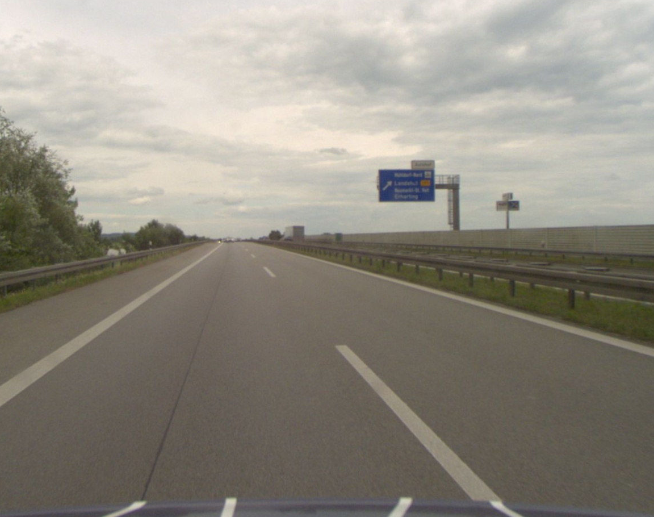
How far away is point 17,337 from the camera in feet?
26.4

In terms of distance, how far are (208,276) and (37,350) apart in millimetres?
12753

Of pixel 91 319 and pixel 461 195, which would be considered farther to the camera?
pixel 461 195

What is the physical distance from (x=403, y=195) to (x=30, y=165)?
43.3 m

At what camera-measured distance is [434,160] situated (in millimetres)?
57976

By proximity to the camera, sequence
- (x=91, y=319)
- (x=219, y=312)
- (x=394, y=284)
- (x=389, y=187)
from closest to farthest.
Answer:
(x=91, y=319) < (x=219, y=312) < (x=394, y=284) < (x=389, y=187)

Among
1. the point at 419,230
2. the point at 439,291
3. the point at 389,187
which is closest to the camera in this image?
the point at 439,291

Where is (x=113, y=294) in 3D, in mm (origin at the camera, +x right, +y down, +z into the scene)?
(-6323, 1056, 14334)

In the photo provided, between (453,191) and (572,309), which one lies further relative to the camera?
(453,191)

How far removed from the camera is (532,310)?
10839 mm

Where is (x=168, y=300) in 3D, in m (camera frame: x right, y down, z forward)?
(-4.16, 1.09, 12.86)

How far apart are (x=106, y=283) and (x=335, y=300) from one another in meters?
9.31

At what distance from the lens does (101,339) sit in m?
8.01

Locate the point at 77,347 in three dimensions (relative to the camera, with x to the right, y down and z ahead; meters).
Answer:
(-3.82, 1.38, 7.36)

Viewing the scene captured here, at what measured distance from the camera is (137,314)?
1061 cm

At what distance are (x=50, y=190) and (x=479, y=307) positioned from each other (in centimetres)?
1685

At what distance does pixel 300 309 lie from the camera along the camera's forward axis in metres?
11.3

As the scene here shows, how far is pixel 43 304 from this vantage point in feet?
39.8

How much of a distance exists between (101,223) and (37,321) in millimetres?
40631

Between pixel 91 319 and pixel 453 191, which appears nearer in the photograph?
pixel 91 319

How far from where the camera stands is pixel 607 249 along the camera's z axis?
34.1 meters

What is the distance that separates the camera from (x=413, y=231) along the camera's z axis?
68.3 metres

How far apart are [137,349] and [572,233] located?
35234 mm
